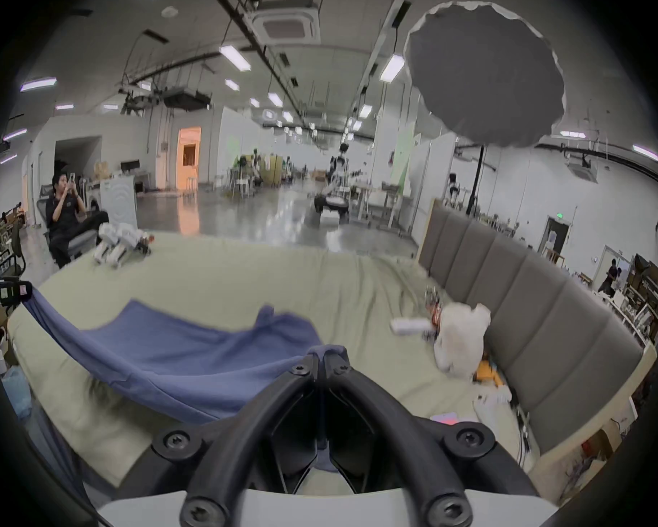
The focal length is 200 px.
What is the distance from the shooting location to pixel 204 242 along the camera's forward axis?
95.8 cm

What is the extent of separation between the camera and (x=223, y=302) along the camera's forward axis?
579 mm

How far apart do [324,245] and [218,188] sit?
5.188 metres

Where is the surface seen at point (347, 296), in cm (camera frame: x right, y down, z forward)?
(6.6, 11.6, 71.6)

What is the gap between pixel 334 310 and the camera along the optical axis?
63.6cm

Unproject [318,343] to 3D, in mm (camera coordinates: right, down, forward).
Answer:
(-27, 201, 491)

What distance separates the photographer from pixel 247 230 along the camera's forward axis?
9.219 ft

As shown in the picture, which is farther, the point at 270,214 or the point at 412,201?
the point at 270,214

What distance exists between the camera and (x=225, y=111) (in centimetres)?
484.6

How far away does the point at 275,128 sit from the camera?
609.4 centimetres

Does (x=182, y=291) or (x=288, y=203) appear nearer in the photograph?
(x=182, y=291)

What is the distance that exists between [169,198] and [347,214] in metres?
4.922

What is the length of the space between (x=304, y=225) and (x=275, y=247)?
7.746 ft

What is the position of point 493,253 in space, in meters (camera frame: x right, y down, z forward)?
(0.567, -0.039, 0.562)

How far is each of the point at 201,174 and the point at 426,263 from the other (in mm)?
7195

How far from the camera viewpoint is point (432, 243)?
0.972 m

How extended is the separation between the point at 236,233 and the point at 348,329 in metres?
2.595

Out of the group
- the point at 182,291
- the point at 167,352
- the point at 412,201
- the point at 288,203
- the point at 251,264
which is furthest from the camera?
the point at 288,203

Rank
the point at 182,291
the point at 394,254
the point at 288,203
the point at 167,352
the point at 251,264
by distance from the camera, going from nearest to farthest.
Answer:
the point at 167,352 → the point at 182,291 → the point at 251,264 → the point at 394,254 → the point at 288,203

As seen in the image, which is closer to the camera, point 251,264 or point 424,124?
point 251,264

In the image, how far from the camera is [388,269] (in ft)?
3.129

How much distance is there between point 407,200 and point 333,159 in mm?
1625

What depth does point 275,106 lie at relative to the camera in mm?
5642
